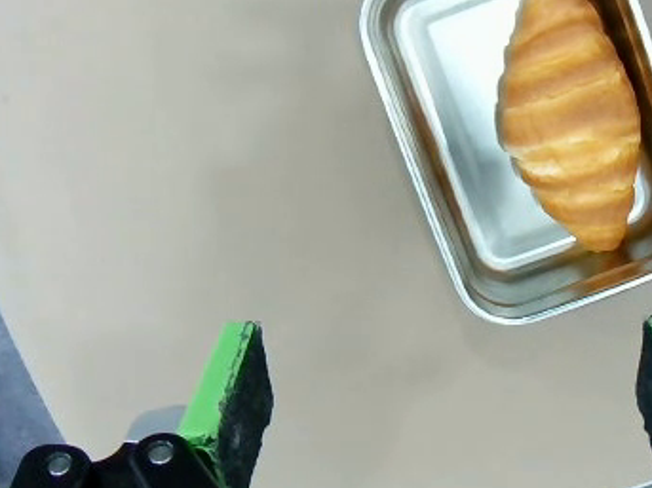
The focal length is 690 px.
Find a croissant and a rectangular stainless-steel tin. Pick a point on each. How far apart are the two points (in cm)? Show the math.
Croissant: at (569, 107), depth ≈ 32.8 cm
Rectangular stainless-steel tin: at (438, 18), depth ≈ 36.4 cm
Gap across the image ≈ 8.0 cm
Depth gap = 36.4 − 32.8 = 3.6 cm
Straight-line distance = √(gap across the image² + depth gap²) = √(8.0² + 3.6²) = 8.8 cm
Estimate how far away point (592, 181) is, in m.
0.329
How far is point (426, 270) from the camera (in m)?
0.390
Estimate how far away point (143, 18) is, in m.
0.372
